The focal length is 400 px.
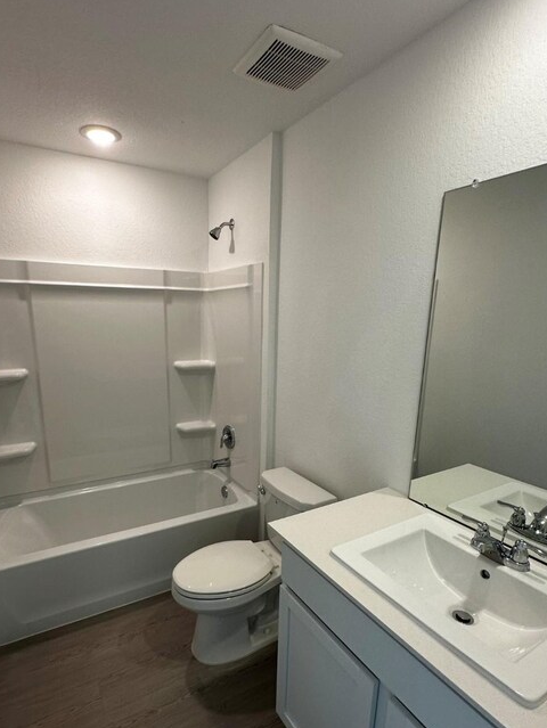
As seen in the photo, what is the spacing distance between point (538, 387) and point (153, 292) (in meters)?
2.22

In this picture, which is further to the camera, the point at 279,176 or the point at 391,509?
the point at 279,176

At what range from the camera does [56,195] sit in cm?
234

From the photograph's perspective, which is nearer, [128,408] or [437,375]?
[437,375]

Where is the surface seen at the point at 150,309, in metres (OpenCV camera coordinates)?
(-0.83, -0.35, 2.68)

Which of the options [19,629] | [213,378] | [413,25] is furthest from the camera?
[213,378]

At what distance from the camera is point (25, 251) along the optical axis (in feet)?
7.48

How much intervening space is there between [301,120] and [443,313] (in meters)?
1.20

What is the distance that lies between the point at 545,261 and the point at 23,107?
2107 millimetres

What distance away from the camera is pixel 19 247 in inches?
89.0

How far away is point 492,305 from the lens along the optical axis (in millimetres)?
1299

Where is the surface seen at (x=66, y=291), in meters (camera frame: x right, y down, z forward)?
(-1.25, -0.43, 2.39)

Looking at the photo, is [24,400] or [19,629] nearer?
[19,629]

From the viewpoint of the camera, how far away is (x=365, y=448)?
1.72 m

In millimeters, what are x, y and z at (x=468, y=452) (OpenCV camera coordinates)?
(647, 307, 1360)

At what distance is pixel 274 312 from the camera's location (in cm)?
223

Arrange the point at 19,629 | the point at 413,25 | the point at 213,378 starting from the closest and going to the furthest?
the point at 413,25 < the point at 19,629 < the point at 213,378

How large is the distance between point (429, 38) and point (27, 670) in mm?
2878

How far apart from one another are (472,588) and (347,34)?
1.76 metres

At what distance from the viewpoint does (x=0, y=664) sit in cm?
159

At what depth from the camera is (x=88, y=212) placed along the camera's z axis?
2.44 meters

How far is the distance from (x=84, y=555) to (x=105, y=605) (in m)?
0.34

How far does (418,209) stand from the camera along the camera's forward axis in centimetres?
150
